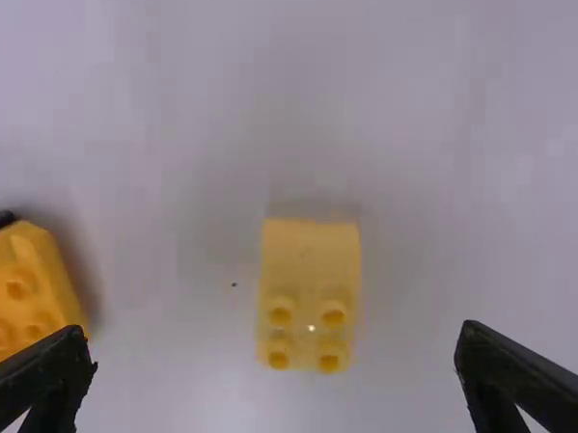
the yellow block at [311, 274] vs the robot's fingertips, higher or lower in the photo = Higher.
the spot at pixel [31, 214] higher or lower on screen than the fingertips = Higher.
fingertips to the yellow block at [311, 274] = 1 cm to the right, 0 cm up and 3 cm forward.
